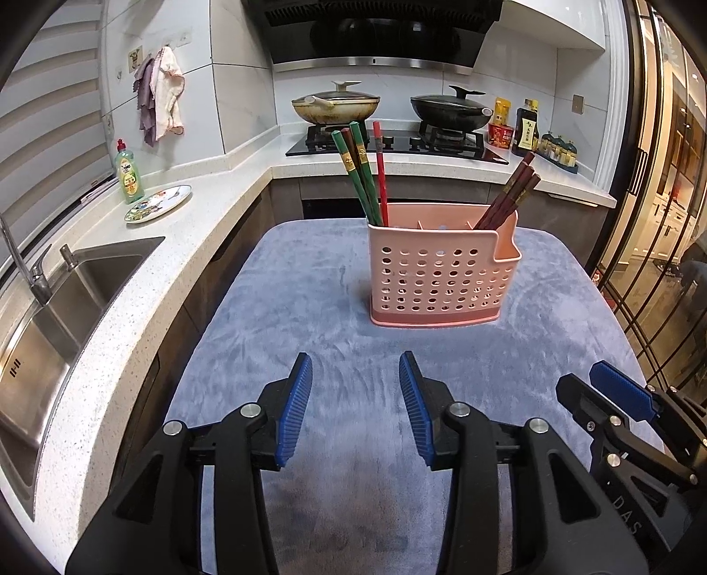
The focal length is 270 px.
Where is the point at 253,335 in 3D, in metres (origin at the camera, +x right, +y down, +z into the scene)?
(-0.138, 0.066, 0.351)

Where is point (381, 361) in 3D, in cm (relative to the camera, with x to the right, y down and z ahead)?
(3.2, 8.8, 31.4)

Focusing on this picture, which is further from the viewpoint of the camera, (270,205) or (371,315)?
(270,205)

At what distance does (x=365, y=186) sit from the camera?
0.792ft

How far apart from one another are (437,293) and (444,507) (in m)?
0.238

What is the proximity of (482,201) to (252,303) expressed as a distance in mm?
748

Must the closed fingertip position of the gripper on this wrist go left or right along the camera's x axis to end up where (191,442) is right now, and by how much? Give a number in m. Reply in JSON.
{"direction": "left", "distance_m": 0.051}

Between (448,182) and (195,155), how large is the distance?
31.40 inches

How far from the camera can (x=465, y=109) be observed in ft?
2.309

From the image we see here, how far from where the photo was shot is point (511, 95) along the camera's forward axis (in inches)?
37.30

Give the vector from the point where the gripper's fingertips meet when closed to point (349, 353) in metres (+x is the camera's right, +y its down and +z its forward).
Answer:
(-0.006, 0.046, 0.194)

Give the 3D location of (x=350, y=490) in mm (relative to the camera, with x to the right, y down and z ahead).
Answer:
(-4, 191, 203)

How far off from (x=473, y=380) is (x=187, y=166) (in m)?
0.933

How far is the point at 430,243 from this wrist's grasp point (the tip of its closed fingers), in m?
0.174

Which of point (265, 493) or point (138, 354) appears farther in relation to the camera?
point (138, 354)

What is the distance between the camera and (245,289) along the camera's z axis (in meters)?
0.421

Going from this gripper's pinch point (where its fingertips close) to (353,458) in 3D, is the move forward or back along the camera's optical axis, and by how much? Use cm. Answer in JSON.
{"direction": "forward", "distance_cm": 9.8}

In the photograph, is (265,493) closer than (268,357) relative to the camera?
Yes

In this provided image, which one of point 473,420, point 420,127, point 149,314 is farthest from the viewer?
point 420,127

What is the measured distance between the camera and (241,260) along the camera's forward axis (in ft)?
1.929

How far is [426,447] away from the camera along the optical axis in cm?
6.8

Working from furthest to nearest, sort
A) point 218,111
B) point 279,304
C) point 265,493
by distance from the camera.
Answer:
point 218,111
point 279,304
point 265,493

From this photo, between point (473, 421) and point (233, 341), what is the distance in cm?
33.9

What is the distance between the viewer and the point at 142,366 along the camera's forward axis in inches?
9.94

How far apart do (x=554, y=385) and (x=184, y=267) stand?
546 mm

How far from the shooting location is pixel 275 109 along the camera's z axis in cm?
107.0

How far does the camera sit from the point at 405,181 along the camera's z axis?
75.2cm
